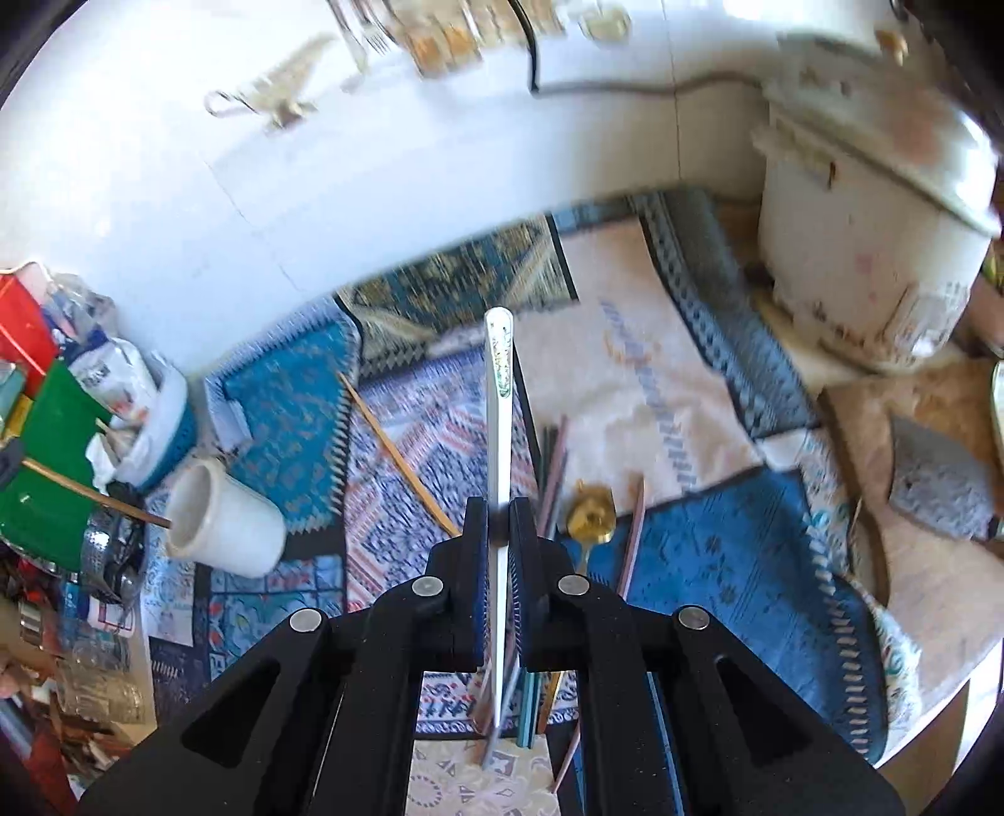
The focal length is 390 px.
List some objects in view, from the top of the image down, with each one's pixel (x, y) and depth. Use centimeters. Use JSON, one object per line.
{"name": "patchwork cloth", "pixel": [637, 323], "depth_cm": 33.6}
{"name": "gold spoon", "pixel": [591, 518], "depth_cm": 25.4}
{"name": "white ceramic cup", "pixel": [218, 521], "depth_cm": 24.0}
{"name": "wooden chopstick", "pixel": [548, 698], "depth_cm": 19.9}

